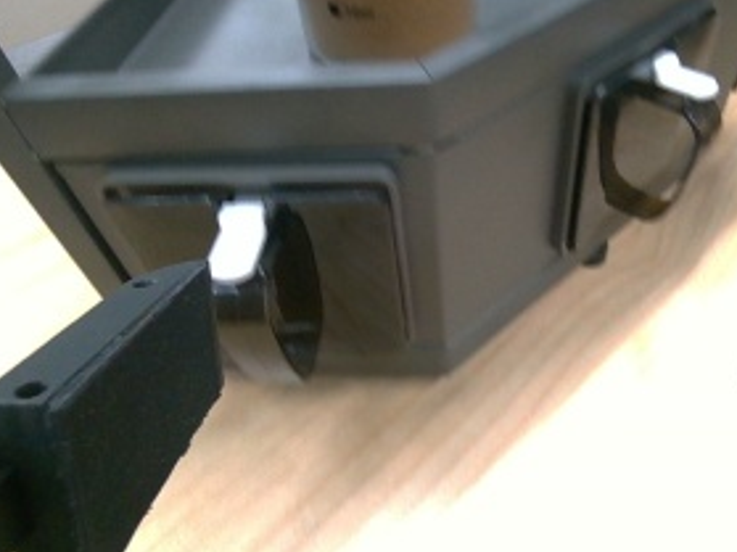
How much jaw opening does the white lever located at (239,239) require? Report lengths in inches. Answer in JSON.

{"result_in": 0.4}

